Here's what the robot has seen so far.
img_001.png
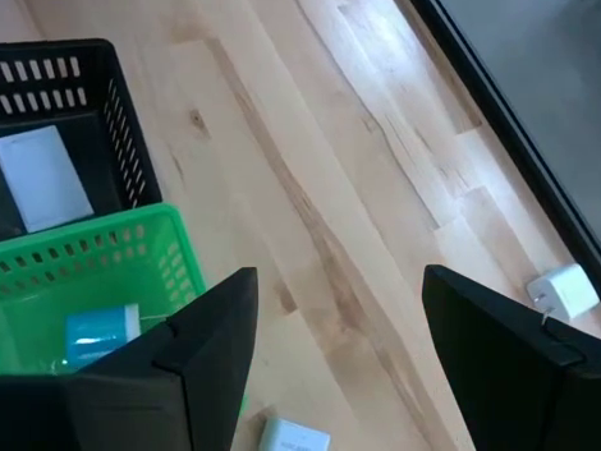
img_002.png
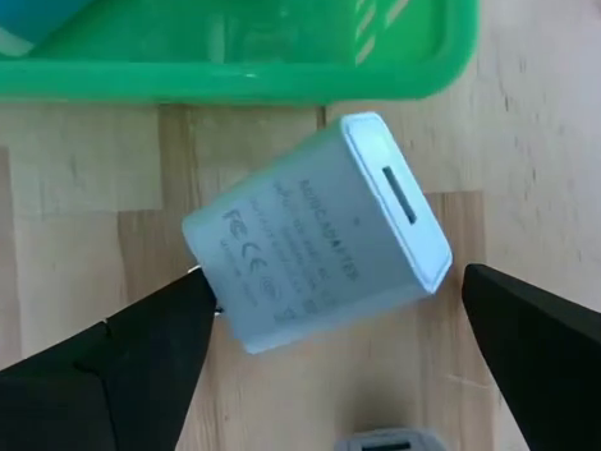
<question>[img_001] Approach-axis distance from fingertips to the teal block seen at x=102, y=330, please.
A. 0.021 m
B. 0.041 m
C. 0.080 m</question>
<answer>C.</answer>
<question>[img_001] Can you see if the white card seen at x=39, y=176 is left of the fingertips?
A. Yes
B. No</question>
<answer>A.</answer>
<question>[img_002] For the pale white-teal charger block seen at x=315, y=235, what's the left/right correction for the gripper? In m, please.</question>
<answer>Left by 0.010 m.</answer>
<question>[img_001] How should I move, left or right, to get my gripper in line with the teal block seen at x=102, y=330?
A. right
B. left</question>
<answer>B.</answer>
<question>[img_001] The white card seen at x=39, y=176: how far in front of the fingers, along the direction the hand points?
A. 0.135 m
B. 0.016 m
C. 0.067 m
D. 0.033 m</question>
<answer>A.</answer>
